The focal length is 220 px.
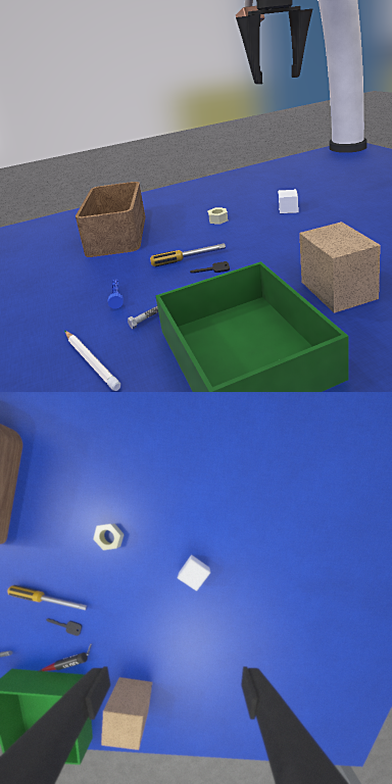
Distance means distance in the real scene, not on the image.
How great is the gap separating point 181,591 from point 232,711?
0.850 ft

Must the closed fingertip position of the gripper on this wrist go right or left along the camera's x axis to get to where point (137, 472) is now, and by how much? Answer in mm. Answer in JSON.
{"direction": "left", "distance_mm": 66}

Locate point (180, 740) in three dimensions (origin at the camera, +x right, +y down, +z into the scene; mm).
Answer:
(-32, 306, 434)

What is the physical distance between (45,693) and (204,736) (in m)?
0.300

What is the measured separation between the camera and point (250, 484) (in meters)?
0.286

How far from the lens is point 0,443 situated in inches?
9.61

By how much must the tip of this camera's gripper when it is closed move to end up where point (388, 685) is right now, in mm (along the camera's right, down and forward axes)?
(357, 133, 283)

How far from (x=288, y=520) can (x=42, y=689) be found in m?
0.453

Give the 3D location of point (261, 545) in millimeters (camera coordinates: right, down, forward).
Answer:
(94, -62, 311)

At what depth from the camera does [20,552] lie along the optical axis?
12.41 inches

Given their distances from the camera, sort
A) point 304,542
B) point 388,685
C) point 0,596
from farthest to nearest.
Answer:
point 388,685
point 0,596
point 304,542

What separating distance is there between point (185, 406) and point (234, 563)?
7.97 inches

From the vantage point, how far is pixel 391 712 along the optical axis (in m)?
1.409

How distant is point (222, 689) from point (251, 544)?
264mm

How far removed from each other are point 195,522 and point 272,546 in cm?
11.6

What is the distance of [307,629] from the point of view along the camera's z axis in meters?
0.354

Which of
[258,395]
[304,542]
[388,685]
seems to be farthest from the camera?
[388,685]

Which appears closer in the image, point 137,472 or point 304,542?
point 137,472

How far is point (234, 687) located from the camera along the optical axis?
0.392 metres

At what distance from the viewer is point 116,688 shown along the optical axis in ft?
1.183

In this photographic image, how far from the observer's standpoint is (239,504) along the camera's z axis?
0.964 ft

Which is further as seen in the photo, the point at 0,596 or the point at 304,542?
the point at 0,596

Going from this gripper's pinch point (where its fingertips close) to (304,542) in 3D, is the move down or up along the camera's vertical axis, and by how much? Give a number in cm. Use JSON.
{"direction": "up", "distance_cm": 10.8}

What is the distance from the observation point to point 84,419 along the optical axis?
0.263 meters

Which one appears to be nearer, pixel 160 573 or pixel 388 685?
pixel 160 573

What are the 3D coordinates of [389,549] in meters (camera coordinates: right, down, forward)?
(0.279, -0.055, 0.313)

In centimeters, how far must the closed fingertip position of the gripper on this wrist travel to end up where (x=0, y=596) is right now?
37.5
